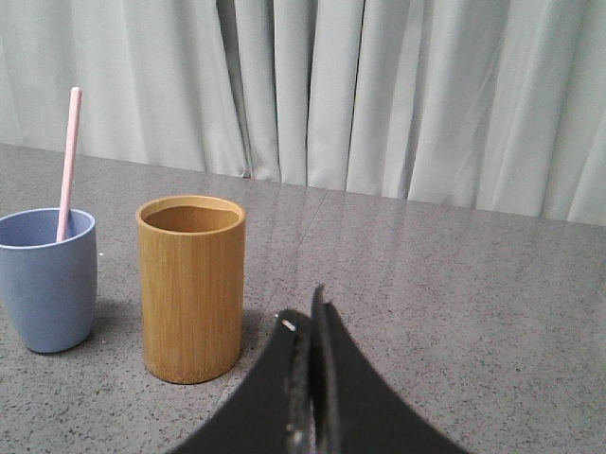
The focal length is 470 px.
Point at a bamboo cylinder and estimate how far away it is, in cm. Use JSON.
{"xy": [191, 288], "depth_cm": 33.8}
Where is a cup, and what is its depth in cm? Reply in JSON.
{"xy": [45, 277], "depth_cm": 35.5}
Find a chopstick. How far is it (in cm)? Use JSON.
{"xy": [67, 164], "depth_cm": 38.1}
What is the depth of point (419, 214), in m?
0.748
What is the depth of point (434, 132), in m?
0.760
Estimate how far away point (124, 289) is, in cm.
49.1
